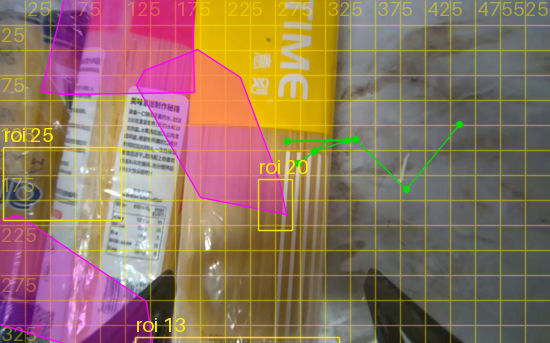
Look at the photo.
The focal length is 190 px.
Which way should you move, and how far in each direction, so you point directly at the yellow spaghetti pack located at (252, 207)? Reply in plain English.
Getting the TCP in line with the yellow spaghetti pack located at (252, 207) takes 0.008m to the left and 0.027m up.

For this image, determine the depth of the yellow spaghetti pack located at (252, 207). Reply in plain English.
The yellow spaghetti pack located at (252, 207) is at a depth of 0.098m.

